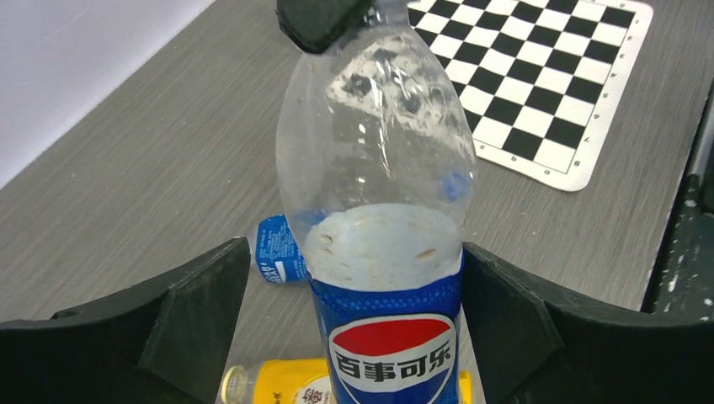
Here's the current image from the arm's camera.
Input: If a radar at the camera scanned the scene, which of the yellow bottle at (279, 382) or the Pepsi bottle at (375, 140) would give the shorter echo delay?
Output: The Pepsi bottle.
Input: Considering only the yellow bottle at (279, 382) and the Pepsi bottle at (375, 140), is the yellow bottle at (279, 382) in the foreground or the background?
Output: The background.
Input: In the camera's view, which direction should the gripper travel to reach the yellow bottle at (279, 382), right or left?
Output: Left.
